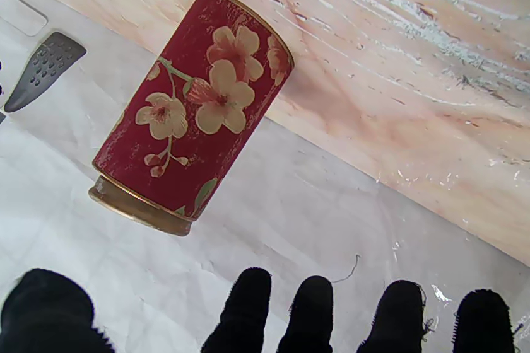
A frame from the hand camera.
the tin major axis length: 190mm.
estimated depth of the tin: 276mm.
the tin width estimate: 97mm.
